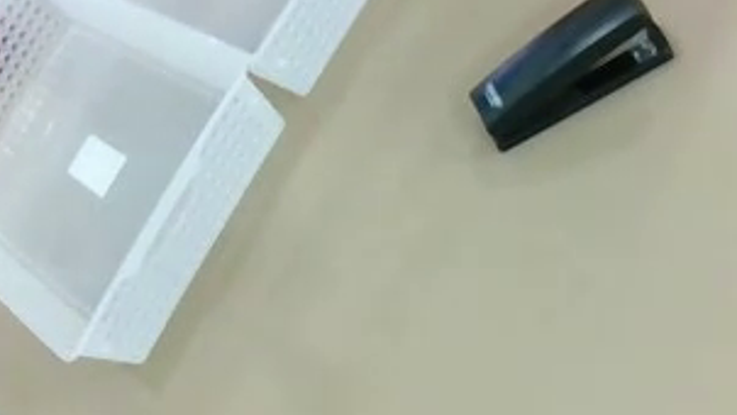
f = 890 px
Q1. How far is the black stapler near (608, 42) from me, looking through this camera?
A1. 47.4 cm

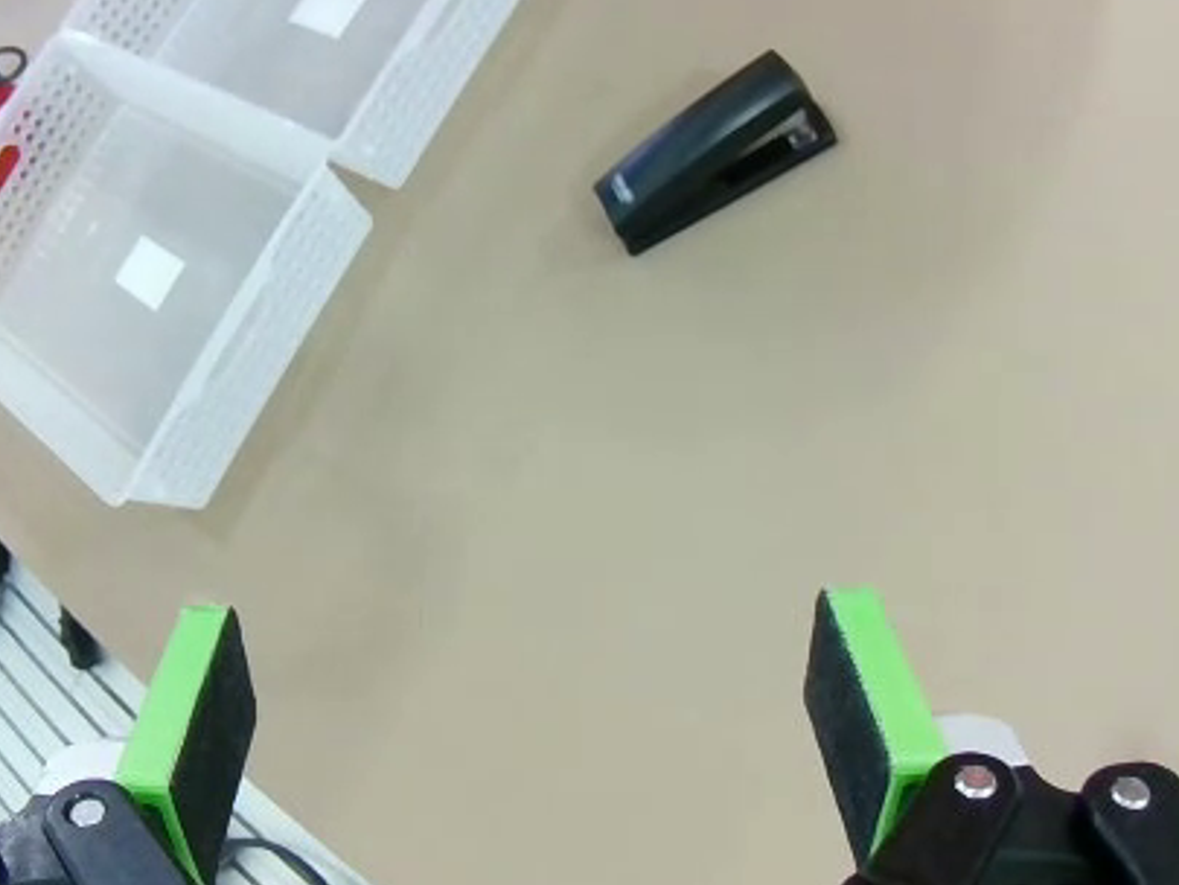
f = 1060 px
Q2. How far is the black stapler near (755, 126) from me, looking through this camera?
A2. 47.4 cm

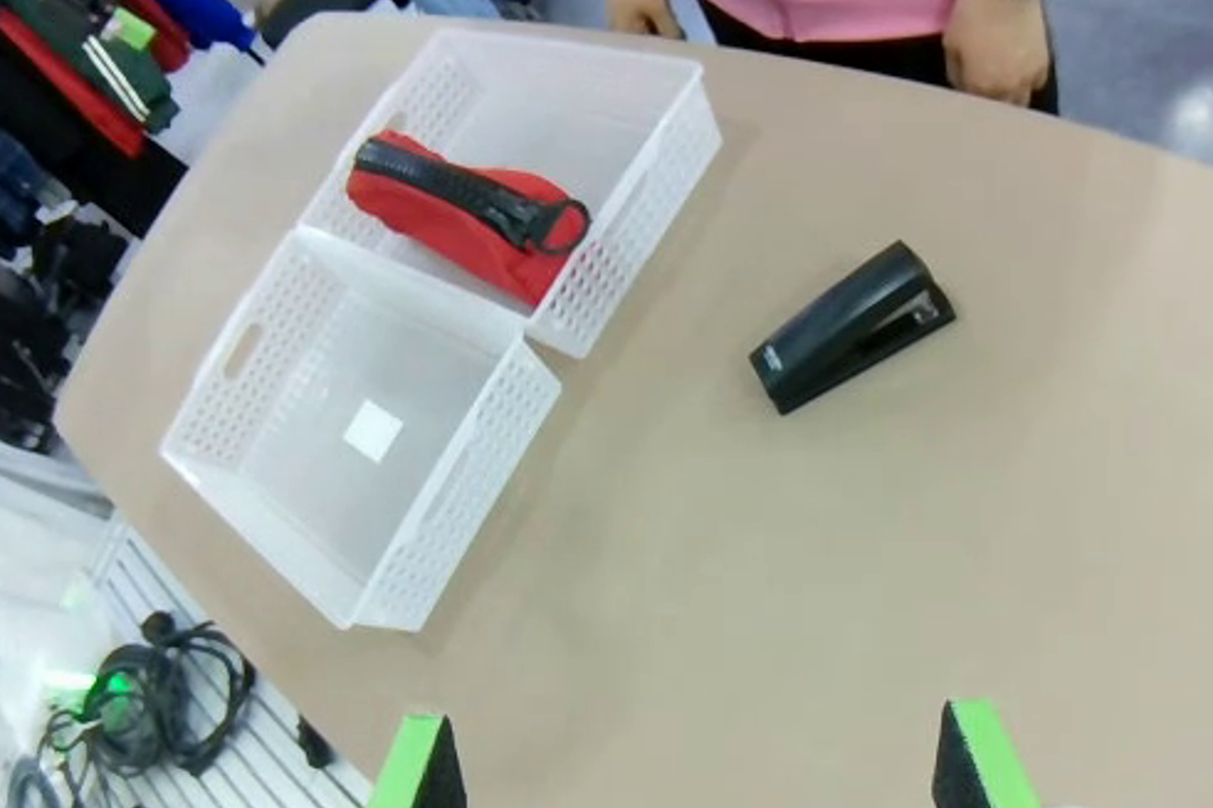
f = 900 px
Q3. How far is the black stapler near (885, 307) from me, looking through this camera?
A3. 47.5 cm

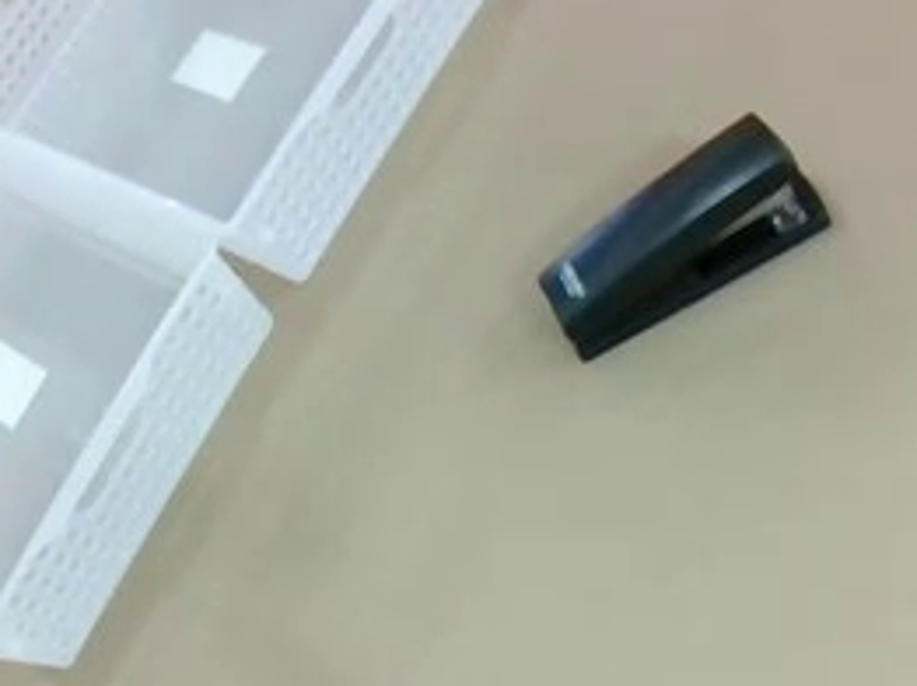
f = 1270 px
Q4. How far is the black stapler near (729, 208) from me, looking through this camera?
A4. 47.4 cm

